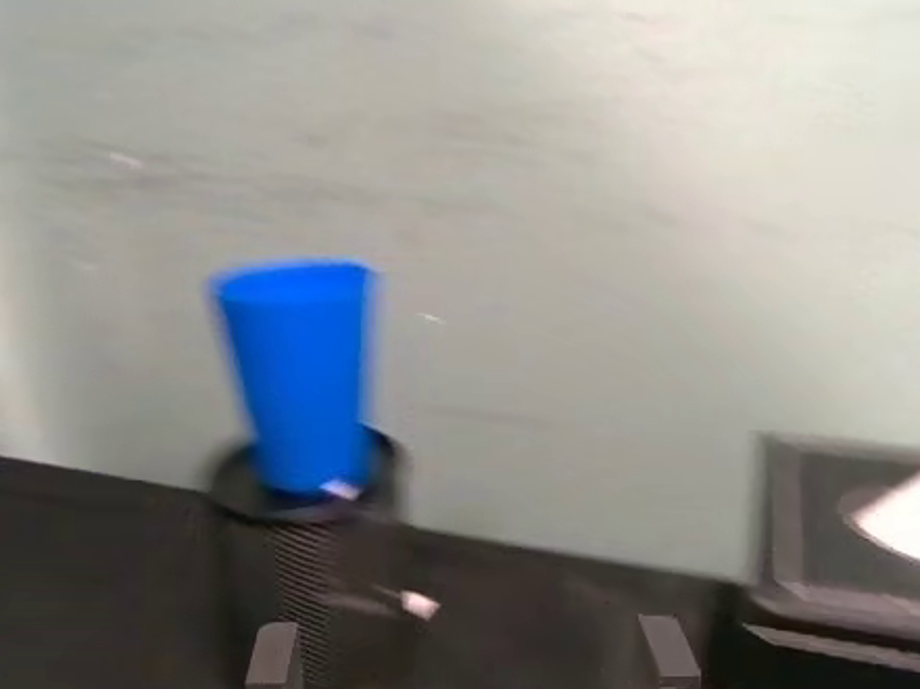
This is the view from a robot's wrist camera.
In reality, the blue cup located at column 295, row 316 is 1.9 in wide.
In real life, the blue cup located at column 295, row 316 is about 3.7 in long.
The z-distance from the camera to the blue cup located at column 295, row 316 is 11.4 in.
